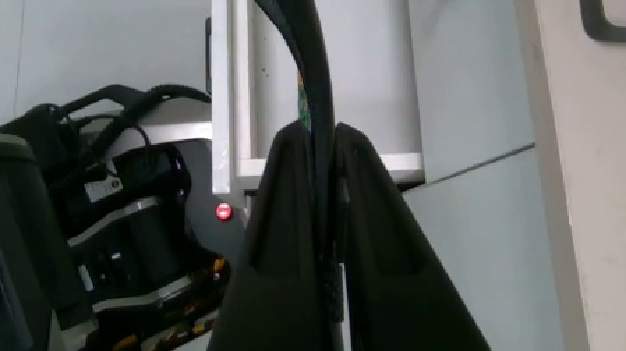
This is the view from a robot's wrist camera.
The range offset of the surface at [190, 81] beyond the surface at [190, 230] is 22.6 centimetres.
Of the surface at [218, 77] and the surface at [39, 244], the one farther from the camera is the surface at [218, 77].
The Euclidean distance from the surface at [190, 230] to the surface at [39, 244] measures 43.5 centimetres.
